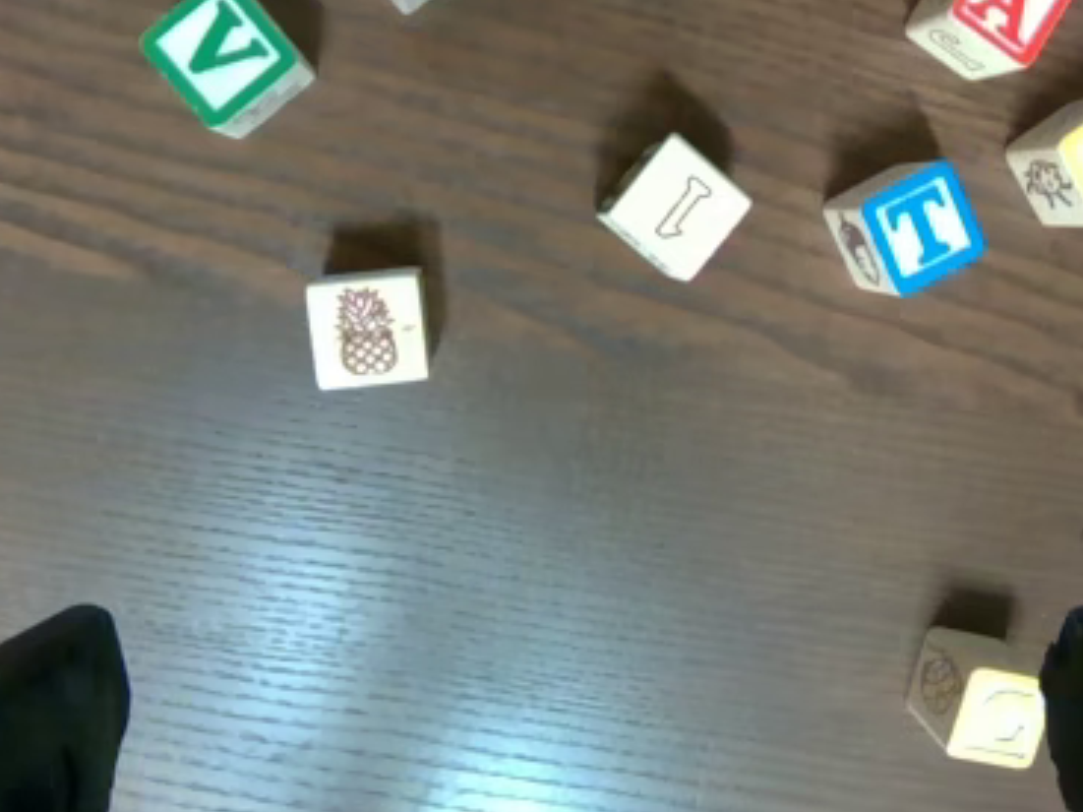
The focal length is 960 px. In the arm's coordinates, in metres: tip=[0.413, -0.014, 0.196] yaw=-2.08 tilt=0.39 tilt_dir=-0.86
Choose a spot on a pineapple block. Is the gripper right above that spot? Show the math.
Pineapple block: pixel (367, 329)
Going straight down, the gripper lands at: (481, 378)
Error right in the image ≈ -0.033 m
Error up in the image ≈ 0.018 m
Image right, in the arm's axes = (cos(yaw), sin(yaw)) = (cos(-2.08), sin(-2.08)) = (-0.487, -0.873)
Image up, in the arm's axes = (-sin(yaw), cos(yaw)) = (0.873, -0.487)
Move = error right × image right + error up × image up = -0.033 × (-0.487, -0.873) + 0.018 × (0.873, -0.487) = (0.032, 0.020) m
Goal = tip + move = (0.413, -0.014) + (0.032, 0.020) = (0.445, 0.006) m
Length of the move = √(0.032² + 0.020²) = 0.038 m
Lined up (within 0.02 m)? 0.038 ≥ 0.02, so no
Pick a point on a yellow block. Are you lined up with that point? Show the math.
Yellow block: pixel (984, 701)
Going straight down, the gripper lands at: (481, 378)
Error right in the image ≈ 0.154 m
Error up in the image ≈ -0.098 m
Image right, in the arm's axes = (cos(yaw), sin(yaw)) = (cos(-2.08), sin(-2.08)) = (-0.487, -0.873)
Image up, in the arm's axes = (-sin(yaw), cos(yaw)) = (0.873, -0.487)
Move = error right × image right + error up × image up = 0.154 × (-0.487, -0.873) + (-0.098) × (0.873, -0.487) = (-0.161, -0.087) m
Goal = tip + move = (0.413, -0.014) + (-0.161, -0.087) = (0.252, -0.101) m
Length of the move = √((-0.161)² + (-0.087)²) = 0.183 m
Lined up (within 0.02 m)? 0.183 ≥ 0.02, so no
